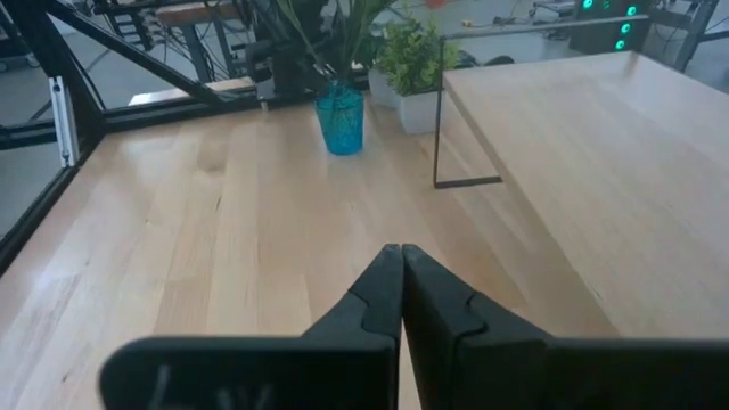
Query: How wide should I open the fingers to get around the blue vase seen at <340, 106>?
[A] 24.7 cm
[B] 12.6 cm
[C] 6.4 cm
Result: [C]
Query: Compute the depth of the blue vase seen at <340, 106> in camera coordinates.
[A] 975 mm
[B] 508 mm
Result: [B]
